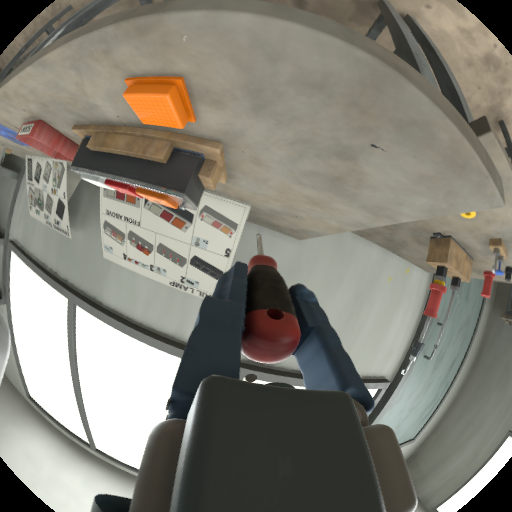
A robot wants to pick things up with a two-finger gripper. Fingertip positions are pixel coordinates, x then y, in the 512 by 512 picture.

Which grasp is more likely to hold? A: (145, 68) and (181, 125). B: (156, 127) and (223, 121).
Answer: A

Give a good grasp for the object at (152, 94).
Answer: [[120, 82], [199, 104]]

